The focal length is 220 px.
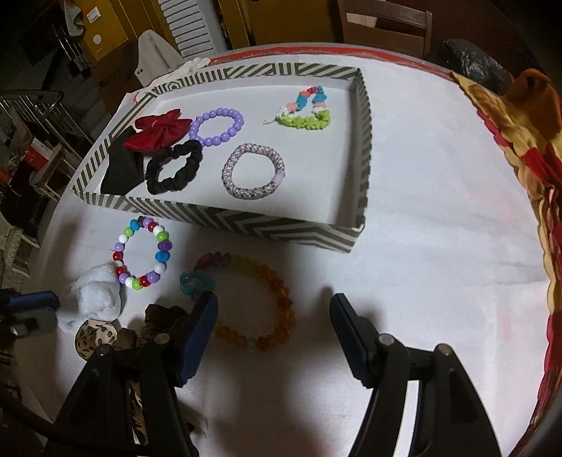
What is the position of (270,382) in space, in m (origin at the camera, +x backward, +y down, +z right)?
(-0.111, 0.087, -0.001)

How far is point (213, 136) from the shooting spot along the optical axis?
8.18 inches

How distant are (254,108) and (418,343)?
27.3cm

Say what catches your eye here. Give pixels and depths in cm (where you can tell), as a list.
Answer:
- striped tray (246, 225): 13.4 cm
- black scrunchie (174, 171)
- red bow (158, 130): 20.1 cm
- amber bead bracelet (260, 302)
- purple bead bracelet (218, 127)

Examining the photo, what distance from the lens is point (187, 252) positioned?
156 mm

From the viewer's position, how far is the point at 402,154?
0.163m

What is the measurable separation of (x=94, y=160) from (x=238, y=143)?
214 millimetres

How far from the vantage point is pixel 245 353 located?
121 mm

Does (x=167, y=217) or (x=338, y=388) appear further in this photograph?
(x=167, y=217)

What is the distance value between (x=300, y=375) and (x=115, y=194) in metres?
0.240

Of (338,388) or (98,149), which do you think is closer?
(338,388)

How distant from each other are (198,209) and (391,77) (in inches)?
14.10

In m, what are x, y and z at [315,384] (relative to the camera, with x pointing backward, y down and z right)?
(-0.106, 0.087, 0.027)

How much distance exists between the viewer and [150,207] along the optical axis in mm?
149

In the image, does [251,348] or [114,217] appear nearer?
[251,348]

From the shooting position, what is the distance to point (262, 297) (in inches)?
5.25

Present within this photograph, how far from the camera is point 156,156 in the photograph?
0.621 ft

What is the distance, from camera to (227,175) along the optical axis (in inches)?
6.89
